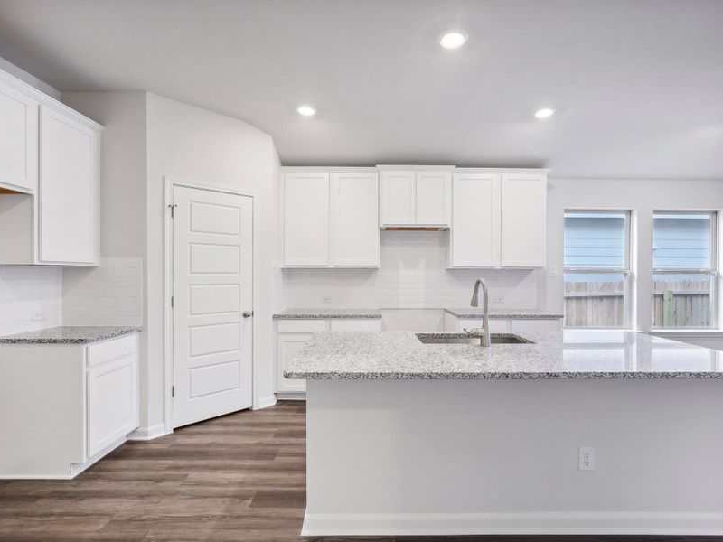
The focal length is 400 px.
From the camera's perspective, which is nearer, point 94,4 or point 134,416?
point 94,4

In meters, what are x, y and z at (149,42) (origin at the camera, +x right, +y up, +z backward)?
(-1.28, 1.38, -2.43)

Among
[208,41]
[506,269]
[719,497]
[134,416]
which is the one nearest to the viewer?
[719,497]

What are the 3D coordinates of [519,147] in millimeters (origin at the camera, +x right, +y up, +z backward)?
(1580, 1233, -3934)

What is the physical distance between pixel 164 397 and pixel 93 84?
2.40 meters

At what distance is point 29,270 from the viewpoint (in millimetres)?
2776

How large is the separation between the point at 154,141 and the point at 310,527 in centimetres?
286

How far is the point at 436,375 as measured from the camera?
5.29 feet

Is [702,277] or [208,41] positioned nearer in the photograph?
[208,41]

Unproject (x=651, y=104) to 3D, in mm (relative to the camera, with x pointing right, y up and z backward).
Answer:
(2238, 1287, -3016)

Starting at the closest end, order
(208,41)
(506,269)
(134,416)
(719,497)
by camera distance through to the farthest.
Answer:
(719,497) → (208,41) → (134,416) → (506,269)

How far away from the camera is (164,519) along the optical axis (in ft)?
6.81

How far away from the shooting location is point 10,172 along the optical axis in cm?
232

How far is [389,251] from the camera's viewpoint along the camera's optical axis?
14.9ft

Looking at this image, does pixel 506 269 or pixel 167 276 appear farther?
pixel 506 269

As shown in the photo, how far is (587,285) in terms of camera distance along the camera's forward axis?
15.4ft

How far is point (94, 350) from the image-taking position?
8.50 ft

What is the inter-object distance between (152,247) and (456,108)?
264cm

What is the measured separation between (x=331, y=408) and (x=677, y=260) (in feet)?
16.2

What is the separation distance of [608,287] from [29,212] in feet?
18.1

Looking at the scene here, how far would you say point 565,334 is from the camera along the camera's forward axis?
2.53 meters

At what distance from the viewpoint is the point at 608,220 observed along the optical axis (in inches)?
185

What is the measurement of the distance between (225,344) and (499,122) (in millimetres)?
3067
